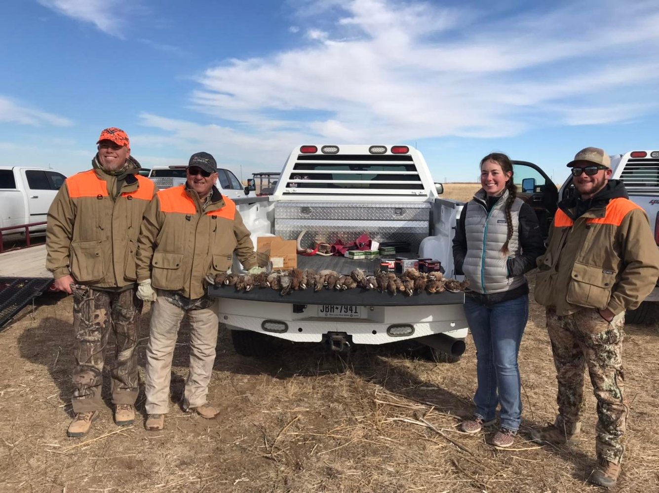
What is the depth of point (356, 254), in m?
4.988
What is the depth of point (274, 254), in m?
4.195
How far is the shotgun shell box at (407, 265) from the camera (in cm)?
384.6
